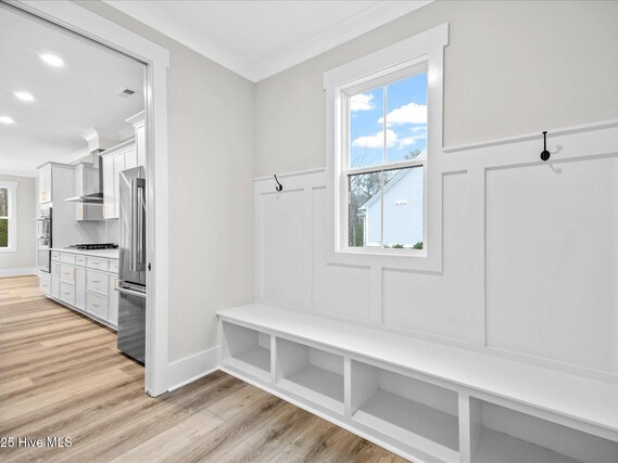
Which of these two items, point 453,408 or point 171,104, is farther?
point 171,104

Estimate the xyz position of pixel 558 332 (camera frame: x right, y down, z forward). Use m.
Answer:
(1.27, 0.51, 1.54)

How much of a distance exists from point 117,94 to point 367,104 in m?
2.93

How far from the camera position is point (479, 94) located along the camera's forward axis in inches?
70.0

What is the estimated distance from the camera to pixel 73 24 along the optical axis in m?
1.89

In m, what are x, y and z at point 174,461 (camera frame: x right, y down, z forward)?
(-0.69, 1.18, 1.63)

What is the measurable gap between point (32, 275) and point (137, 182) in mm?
8177

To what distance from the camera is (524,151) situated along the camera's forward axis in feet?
5.32

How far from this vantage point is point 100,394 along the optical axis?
2336mm

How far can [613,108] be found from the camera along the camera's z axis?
4.63ft

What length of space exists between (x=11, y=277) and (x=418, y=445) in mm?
10298

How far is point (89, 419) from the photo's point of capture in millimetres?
2023

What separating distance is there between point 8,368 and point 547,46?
4.58 m

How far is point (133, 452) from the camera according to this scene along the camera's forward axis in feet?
5.58

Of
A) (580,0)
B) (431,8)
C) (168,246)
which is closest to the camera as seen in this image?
(580,0)

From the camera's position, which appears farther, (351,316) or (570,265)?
(351,316)

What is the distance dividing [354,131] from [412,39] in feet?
2.32

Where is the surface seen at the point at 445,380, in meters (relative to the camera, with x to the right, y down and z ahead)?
(0.66, 0.71, 1.47)

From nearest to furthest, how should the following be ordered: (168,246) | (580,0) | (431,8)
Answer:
(580,0)
(431,8)
(168,246)

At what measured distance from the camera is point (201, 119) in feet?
8.49

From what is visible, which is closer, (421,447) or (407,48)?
(421,447)

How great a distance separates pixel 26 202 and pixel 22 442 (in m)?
9.01

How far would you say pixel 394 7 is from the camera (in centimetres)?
208
